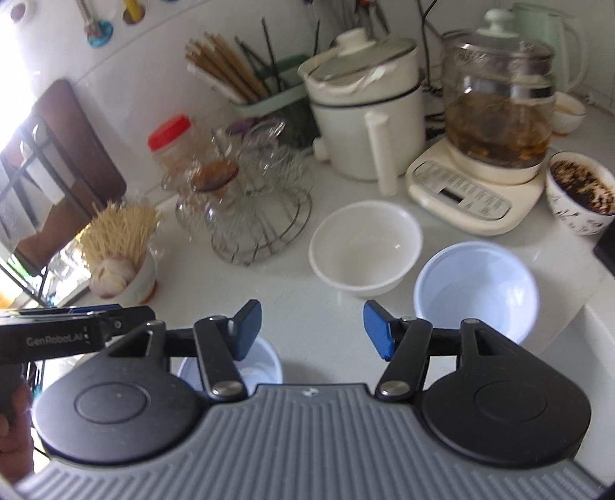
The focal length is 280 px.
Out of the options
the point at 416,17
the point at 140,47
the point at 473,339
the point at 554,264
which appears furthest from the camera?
the point at 416,17

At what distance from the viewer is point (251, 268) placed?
0.381 metres

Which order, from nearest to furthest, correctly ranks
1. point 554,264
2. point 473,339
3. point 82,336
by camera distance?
point 473,339 → point 82,336 → point 554,264

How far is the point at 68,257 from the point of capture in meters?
0.470

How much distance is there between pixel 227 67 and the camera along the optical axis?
399 mm

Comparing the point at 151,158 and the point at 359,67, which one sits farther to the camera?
the point at 151,158

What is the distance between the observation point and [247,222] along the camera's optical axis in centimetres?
34.4

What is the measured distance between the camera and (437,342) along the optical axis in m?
0.084

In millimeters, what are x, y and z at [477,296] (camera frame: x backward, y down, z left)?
(-261, 64, -176)

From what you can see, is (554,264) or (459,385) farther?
(554,264)

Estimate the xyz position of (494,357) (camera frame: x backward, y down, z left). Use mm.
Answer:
(-59, 32, -49)

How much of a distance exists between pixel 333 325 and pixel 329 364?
44 mm

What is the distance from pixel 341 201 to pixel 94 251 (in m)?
0.406

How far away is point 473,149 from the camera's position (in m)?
0.301

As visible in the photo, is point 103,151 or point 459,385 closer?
point 459,385

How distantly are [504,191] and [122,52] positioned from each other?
673mm

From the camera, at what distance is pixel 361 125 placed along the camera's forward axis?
0.349 metres

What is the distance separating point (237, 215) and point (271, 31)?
0.396 metres

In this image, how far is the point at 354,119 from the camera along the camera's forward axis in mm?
346

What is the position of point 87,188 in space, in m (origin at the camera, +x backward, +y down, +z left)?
(-0.419, -0.093, 0.436)

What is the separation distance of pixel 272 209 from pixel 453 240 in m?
0.272

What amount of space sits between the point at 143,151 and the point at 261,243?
0.357 m

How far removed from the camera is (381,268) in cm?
32.0
